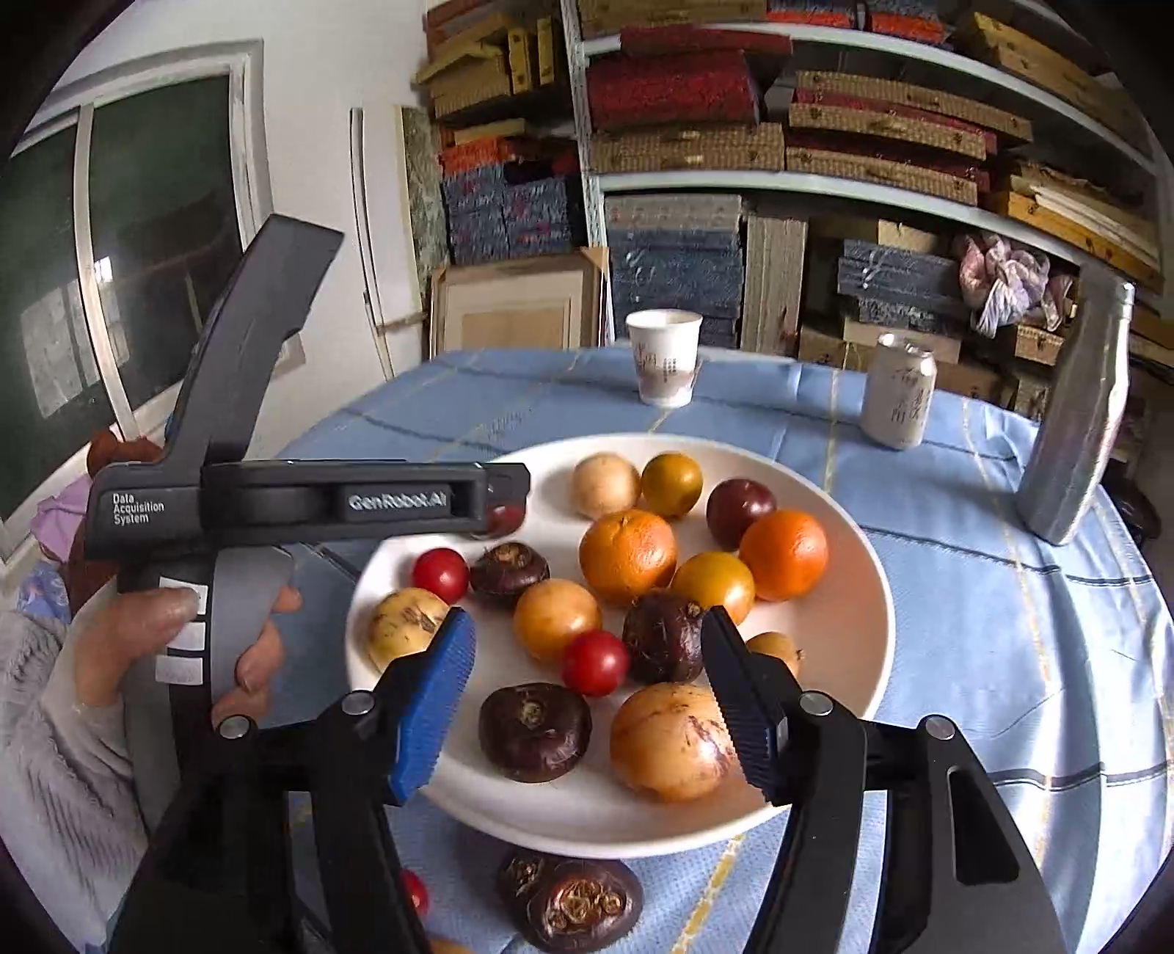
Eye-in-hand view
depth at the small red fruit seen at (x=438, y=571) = 21.2 cm.
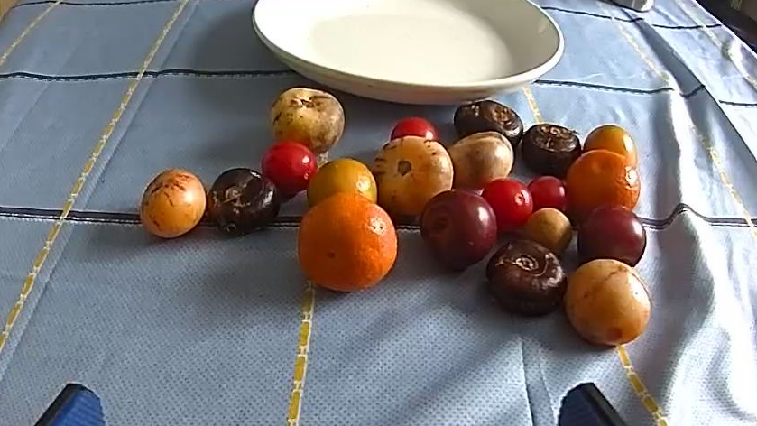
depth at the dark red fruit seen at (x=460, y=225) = 26.9 cm.
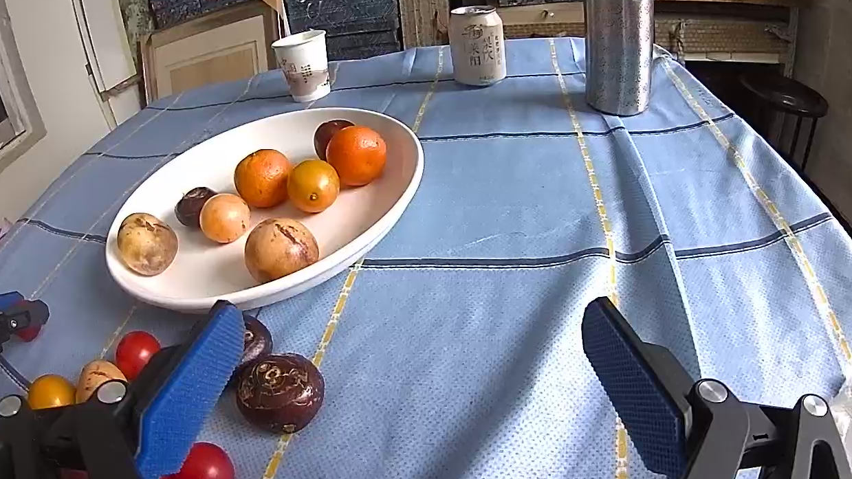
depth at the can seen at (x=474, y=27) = 45.0 cm.
